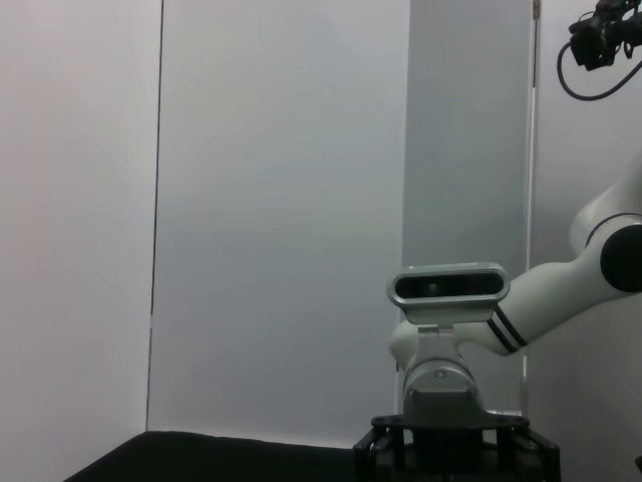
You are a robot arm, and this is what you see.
> If you measured from the camera, how much farther would the spot at pixel (495, 118) be than the spot at pixel (58, 67), in centimetres? Reply in plain English.
It's 26.7 centimetres deeper.
> The spot at pixel (480, 227) is how far from the camera, in centimetres? Reply in plain English.
102.0 centimetres.
> Checking: how far is the spot at pixel (28, 243) from my camera right now, in centimetres? Reply in plain English.
That's 72.1 centimetres.
> Kindly provide the distance between the spot at pixel (605, 448) and the spot at pixel (495, 118). Give it in centimetres. Reply in plain English.
It's about 64.5 centimetres.
> How far from the camera would you say the spot at pixel (556, 161) is, in centimetres? Reply in plain English.
Estimated at 108.5 centimetres.
> How far is the spot at pixel (628, 123) from me, looking through this camera, in centimetres? Reply in plain English.
Approximately 108.1 centimetres.
> camera to the spot at pixel (605, 448) distance pls
Give it in centimetres. Reply in plain English.
The depth is 114.3 centimetres.
